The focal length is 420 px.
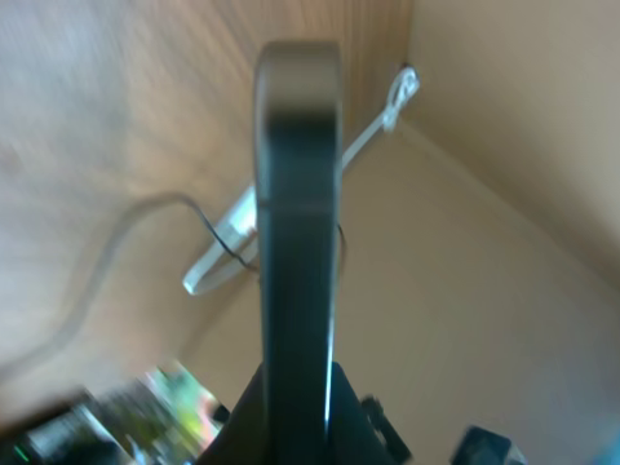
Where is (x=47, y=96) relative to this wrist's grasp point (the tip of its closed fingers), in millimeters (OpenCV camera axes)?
(-142, -109, 131)

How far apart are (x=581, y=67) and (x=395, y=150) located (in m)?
0.504

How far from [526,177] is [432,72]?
0.254m

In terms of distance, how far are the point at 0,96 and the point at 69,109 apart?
41mm

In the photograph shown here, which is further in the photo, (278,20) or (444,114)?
(444,114)

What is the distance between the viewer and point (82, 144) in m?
0.271

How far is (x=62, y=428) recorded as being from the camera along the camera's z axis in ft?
1.857

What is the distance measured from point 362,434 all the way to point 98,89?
0.857 feet

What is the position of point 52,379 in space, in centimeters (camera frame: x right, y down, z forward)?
(-30.9, 17.6, 49.0)

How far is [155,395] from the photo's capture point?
249.2cm

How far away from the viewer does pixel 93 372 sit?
58.8 cm

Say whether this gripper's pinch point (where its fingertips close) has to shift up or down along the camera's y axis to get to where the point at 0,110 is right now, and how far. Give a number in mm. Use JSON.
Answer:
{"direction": "up", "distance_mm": 97}

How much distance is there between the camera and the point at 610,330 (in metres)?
0.839

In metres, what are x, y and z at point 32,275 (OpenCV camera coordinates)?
(-0.220, 0.034, 0.326)

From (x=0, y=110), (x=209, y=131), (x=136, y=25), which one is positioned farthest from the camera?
(x=209, y=131)

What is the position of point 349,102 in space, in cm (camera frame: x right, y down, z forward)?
(6.1, -20.1, 65.0)

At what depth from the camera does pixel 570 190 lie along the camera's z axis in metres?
0.684

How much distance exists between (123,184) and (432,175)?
731 mm

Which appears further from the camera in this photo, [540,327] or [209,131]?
[540,327]

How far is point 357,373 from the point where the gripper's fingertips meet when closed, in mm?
896

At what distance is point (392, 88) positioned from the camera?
2.578 feet

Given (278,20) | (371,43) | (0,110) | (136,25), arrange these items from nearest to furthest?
1. (0,110)
2. (136,25)
3. (278,20)
4. (371,43)

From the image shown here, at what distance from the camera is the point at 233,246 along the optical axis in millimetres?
625

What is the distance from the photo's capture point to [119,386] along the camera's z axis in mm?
745

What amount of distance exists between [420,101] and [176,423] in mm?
2353

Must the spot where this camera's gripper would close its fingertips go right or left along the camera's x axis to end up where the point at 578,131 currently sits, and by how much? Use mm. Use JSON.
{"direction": "right", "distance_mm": 352}

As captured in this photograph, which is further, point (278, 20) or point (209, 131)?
point (209, 131)
